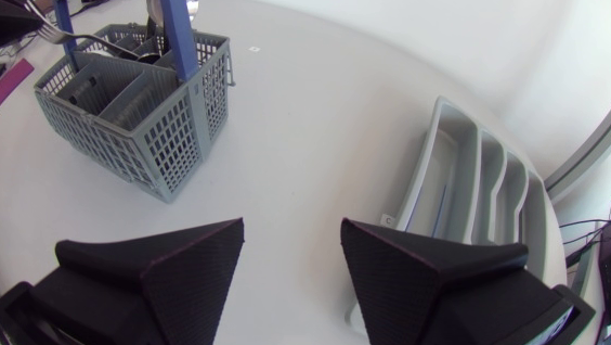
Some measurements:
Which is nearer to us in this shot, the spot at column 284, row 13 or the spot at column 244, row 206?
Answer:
The spot at column 244, row 206, it seems.
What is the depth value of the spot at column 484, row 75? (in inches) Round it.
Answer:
The spot at column 484, row 75 sits about 20 inches away.
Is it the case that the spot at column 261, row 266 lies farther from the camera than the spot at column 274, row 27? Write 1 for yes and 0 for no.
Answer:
0
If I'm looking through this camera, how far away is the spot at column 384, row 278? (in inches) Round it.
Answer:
I'd estimate 3 inches.
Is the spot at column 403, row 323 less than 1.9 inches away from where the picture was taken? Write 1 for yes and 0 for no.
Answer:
0
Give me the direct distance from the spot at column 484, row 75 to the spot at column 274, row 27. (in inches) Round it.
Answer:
Close to 22 inches.
